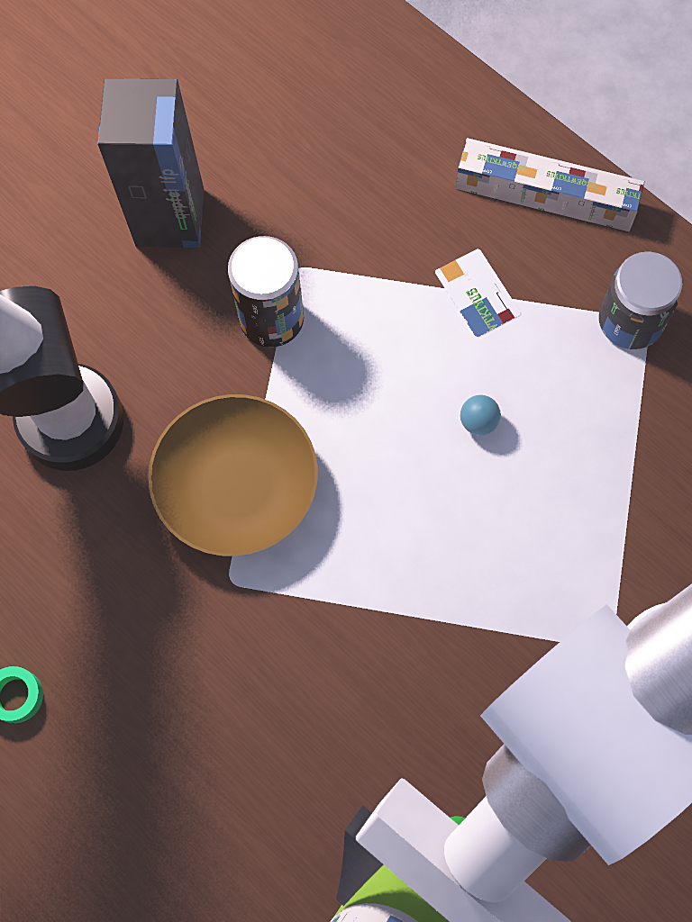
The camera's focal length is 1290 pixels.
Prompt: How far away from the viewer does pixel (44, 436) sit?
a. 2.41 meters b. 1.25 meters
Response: b.

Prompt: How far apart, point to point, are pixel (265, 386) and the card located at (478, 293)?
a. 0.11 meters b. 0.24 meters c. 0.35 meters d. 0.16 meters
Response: b.

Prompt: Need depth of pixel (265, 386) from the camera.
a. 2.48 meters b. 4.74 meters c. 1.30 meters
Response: c.

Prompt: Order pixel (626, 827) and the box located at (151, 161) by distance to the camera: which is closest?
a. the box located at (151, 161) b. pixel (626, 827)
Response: b.

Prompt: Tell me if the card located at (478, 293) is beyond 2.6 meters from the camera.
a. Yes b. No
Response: b.

